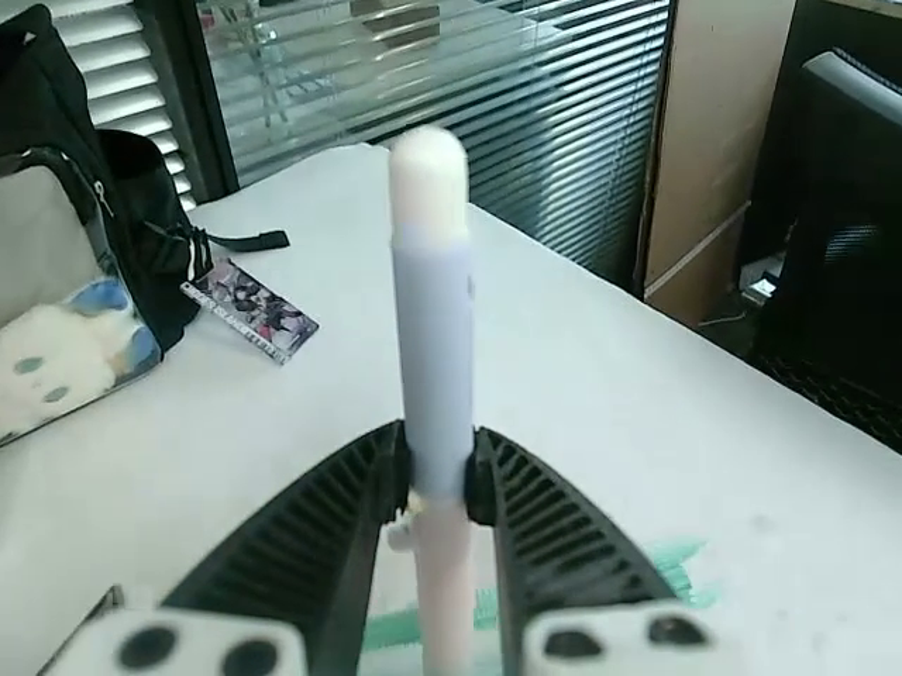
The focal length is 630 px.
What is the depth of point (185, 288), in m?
0.495
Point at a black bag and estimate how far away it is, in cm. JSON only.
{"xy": [99, 211], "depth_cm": 41.9}
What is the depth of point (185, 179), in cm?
66.0
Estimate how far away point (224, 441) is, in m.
0.453
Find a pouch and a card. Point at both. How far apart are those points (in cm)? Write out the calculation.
Pouch: at (682, 576), depth: about 38.2 cm
Card: at (254, 302), depth: about 51.8 cm
Gap across the image: about 34.8 cm
Depth gap = 51.8 - 38.2 = 13.6 cm
Straight-line distance = sqrt(gap across the image^2 + depth gap^2) = sqrt(34.8^2 + 13.6^2) = 37.4 cm
